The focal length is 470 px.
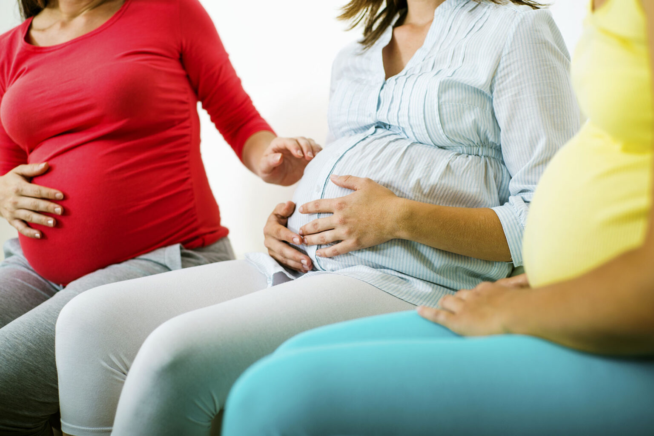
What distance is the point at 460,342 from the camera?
1.54ft

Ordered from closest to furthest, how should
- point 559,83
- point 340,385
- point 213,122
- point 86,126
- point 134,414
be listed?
1. point 340,385
2. point 134,414
3. point 559,83
4. point 86,126
5. point 213,122

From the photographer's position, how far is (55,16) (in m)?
1.26

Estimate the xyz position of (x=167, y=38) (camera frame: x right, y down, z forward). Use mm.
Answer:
(-410, -462, 1221)

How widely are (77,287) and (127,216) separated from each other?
19 cm

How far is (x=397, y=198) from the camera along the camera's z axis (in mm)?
807

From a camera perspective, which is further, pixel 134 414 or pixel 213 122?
pixel 213 122

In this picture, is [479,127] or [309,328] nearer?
[309,328]

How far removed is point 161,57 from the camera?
1.20 meters

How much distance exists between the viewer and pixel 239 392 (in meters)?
0.45

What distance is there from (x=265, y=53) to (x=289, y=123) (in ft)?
0.96

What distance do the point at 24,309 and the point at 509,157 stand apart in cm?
107

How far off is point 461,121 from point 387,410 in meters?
0.61

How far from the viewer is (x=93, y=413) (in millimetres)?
772

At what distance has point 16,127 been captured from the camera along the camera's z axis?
1.16m

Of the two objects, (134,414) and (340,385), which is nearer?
(340,385)

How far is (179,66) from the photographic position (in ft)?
4.11

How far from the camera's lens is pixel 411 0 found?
3.67 ft

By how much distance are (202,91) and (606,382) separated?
1187 millimetres

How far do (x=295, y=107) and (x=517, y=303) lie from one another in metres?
1.28

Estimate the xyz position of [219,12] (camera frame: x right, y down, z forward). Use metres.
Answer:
(-0.41, -0.78, 1.80)

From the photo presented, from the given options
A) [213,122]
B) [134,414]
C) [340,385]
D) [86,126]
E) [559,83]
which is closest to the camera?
[340,385]

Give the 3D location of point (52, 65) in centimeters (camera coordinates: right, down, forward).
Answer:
(-67, -37, 115)
